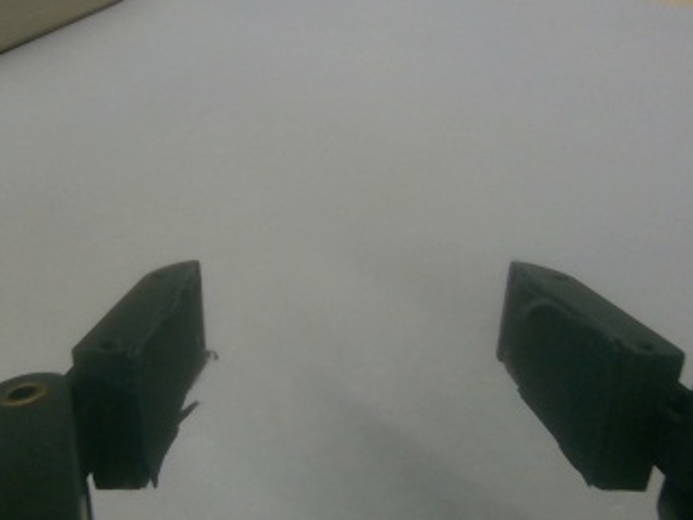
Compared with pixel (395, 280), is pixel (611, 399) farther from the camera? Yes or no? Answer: No
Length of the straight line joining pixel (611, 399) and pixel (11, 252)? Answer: Looks like 24.1 cm.
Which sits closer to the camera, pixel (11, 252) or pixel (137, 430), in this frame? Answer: Pretty sure it's pixel (137, 430).
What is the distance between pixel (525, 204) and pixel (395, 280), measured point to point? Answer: Straight line: 7.2 cm.
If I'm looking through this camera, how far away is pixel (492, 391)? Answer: The camera is 15.9 cm from pixel (492, 391).
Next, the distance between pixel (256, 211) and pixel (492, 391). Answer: Best guess: 12.7 cm.
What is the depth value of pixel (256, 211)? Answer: 22.0 cm.
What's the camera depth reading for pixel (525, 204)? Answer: Maybe 21.4 cm.
